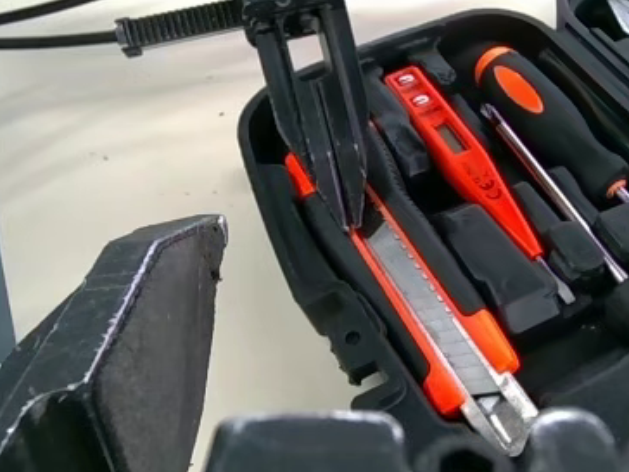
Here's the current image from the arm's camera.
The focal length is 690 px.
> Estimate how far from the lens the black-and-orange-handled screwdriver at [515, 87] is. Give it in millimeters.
277 mm from the camera.
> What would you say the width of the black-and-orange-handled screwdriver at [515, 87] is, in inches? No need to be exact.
Roughly 1 in.
